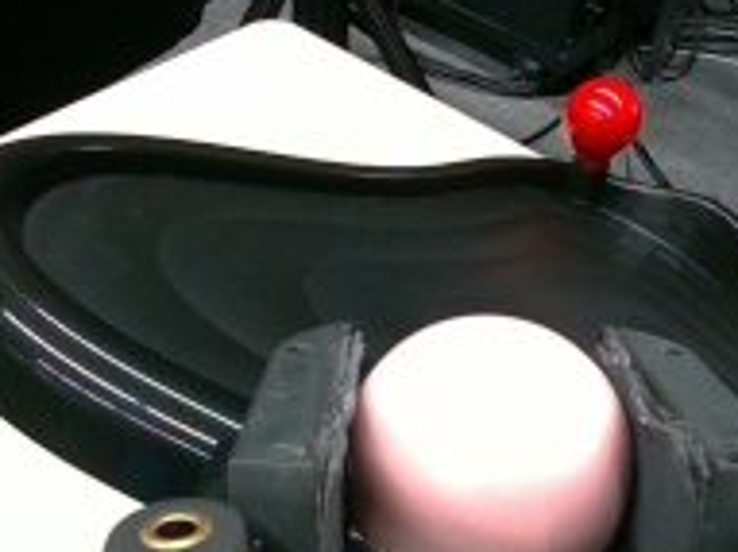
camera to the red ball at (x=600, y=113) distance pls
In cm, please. 32.7 centimetres
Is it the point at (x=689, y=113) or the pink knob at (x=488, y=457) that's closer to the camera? the pink knob at (x=488, y=457)
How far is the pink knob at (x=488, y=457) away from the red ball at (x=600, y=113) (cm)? 27.1 centimetres
